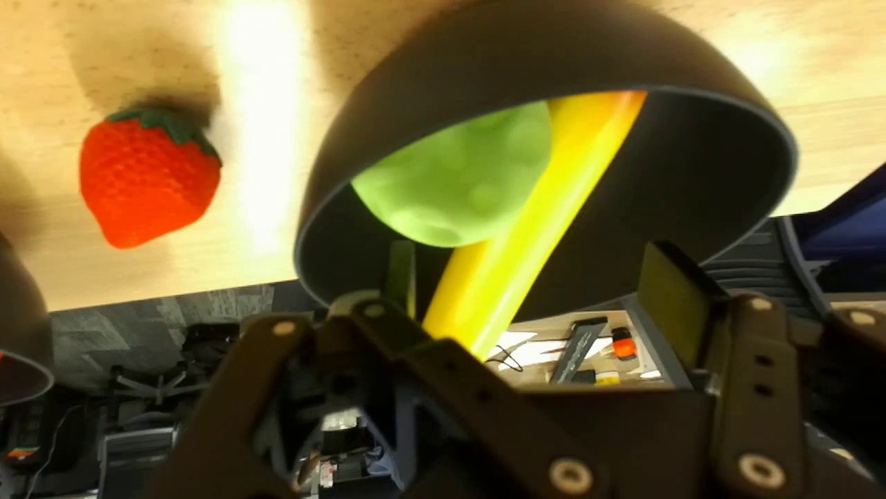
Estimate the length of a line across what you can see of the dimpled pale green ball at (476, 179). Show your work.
True size: about 5.7 cm
Endpoints: (374, 214), (550, 155)
Size in the image = sqrt((550 - 374)^2 + (214 - 155)^2) = 186 px
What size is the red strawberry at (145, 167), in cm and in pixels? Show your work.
True size: about 4.2 cm
Endpoints: (118, 113), (177, 229)
Size in the image = sqrt((177 - 118)^2 + (229 - 113)^2) = 130 px
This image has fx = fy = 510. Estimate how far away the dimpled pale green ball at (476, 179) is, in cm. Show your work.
Depth = focal length * true size / size in the image = 510 * 5.7 / 186 = 15.6 cm
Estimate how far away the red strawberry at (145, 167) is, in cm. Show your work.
Depth = focal length * true size / size in the image = 510 * 4.2 / 130 = 16.5 cm
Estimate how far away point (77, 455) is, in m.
4.093
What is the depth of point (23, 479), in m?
3.876
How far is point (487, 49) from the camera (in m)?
0.120
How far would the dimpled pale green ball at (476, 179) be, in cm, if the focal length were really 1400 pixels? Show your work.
Depth = focal length * true size / size in the image = 1400 * 5.7 / 186 = 42.9 cm
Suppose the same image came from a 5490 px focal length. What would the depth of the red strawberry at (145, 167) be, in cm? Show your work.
Depth = focal length * true size / size in the image = 5490 * 4.2 / 130 = 177.4 cm
